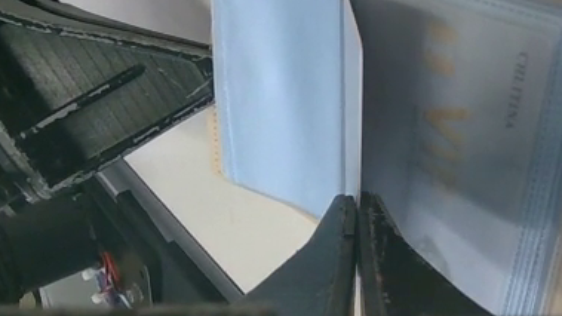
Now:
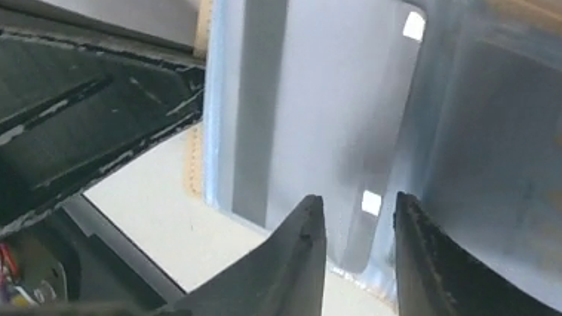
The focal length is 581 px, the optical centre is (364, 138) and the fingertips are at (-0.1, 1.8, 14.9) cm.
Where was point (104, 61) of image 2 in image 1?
[137, 54]
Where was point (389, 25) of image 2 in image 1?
out of view
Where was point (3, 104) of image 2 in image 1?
[65, 88]
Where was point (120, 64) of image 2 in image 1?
[150, 56]
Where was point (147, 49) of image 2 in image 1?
[170, 44]
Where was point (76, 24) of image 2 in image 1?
[120, 28]
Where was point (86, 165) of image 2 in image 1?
[127, 138]
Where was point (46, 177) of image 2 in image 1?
[98, 148]
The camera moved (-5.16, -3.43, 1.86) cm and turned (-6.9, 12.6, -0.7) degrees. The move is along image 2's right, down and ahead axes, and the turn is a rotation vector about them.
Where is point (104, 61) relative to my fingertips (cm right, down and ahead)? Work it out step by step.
Match in image 1: (137, 54)
Lens distortion: small
With the camera's turn undone = (137, 54) rotated by (6.9, -12.6, 0.7) degrees = (-35, -39)
Parallax in x = -35 - 104 = -139 px
Pixels from centre = -35 - 364 = -399 px
Depth = (focal length * move right - pixels from centre * move ahead) / parallax = (581 * (-5.16) - (-399) * 1.86) / (-139) = (-2997.96 - (-742.14)) / (-139) = -2255.82 / (-139) = 16.2 cm
Right of the camera = (x - centre x) * depth / focal length = (104 - 364) * 16.2 / 581 = -7.2 cm
Down from the camera = (y - centre y) * depth / focal length = (61 - 138) * 16.2 / 581 = -2.1 cm
From the fingertips = (right, down, depth) - fingertips = (-7.2, -2.1, 16.2) - (-0.1, 1.8, 14.9) = (-7.1, -3.9, 1.3) cm
Between the fingers? no
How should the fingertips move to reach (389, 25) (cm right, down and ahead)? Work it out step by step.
Match in image 1: out of view, so can't triangulate
Depth ≈ 13.6 cm
Right of the camera = (x - centre x) * depth / focal length = (389 - 364) * 13.6 / 581 = 0.6 cm
Down from the camera = (y - centre y) * depth / focal length = (25 - 138) * 13.6 / 581 = -2.6 cm
From the fingertips = (right, down, depth) - fingertips = (0.6, -2.6, 13.6) - (-0.1, 1.8, 14.9) = (0.7, -4.4, -1.3) cm
Between the fingers? no
